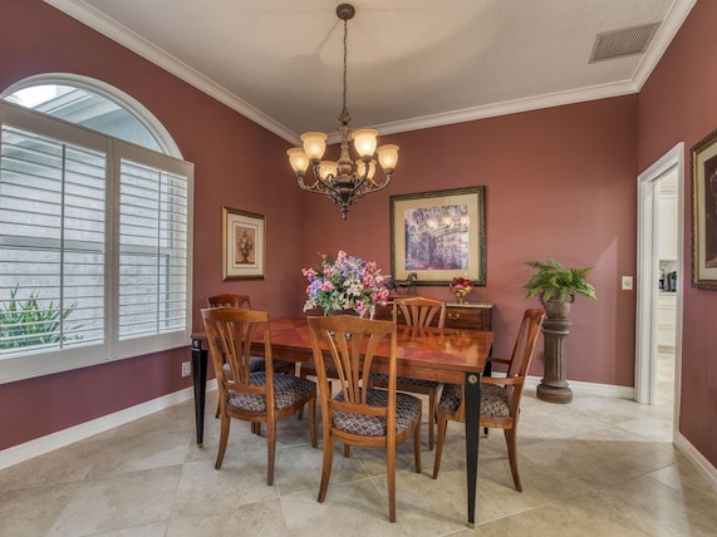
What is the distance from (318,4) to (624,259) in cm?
350

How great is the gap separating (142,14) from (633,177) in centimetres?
439

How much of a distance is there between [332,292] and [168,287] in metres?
1.73

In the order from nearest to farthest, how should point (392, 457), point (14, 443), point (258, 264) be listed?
point (392, 457)
point (14, 443)
point (258, 264)

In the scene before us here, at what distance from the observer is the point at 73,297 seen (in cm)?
235

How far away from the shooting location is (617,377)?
351cm

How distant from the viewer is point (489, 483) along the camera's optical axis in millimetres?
2036

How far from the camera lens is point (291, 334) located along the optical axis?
8.04 feet

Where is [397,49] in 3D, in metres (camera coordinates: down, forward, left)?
(-1.79, 2.88, -0.31)

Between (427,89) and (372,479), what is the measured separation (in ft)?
11.2

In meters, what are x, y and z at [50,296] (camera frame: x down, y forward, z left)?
(0.18, 2.23, 1.99)

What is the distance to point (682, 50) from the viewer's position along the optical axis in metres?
2.49

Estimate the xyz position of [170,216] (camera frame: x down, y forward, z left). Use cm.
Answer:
(-46, 306, 166)

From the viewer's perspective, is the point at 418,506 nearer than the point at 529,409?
Yes

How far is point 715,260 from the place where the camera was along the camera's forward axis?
2057 mm

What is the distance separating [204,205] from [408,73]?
2306 mm

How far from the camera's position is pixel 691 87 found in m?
2.37

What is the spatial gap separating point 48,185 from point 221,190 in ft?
5.06

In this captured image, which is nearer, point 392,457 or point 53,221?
point 392,457

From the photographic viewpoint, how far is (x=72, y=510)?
5.73 feet

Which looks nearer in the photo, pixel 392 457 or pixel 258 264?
pixel 392 457

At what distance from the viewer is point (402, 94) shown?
3.64 m

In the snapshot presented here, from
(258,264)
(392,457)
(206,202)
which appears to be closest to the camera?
(392,457)
